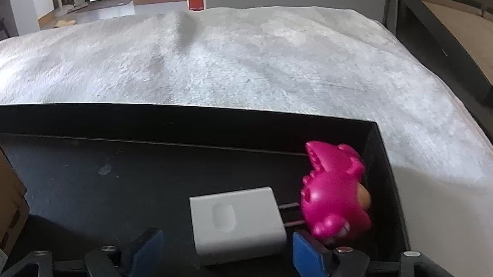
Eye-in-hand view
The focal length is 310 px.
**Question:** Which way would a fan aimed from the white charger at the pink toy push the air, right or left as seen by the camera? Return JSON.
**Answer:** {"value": "right"}

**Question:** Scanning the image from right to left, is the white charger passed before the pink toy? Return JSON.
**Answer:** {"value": "no"}

